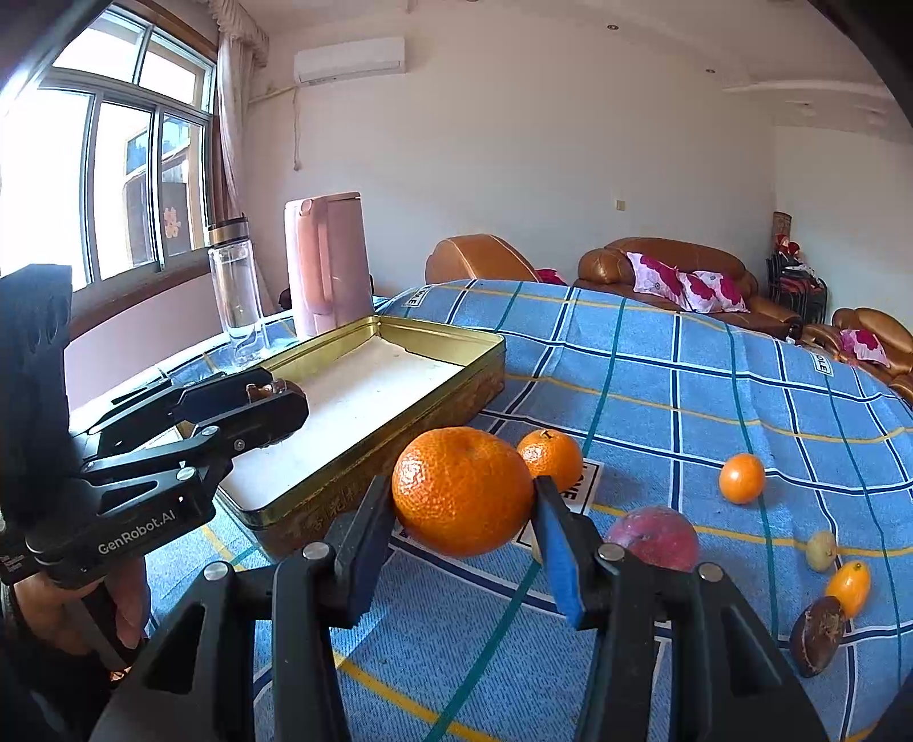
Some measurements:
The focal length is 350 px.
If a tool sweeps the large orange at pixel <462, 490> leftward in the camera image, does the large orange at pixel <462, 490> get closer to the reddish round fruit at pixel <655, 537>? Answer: no
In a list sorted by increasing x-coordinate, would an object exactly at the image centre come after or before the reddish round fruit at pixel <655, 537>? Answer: before
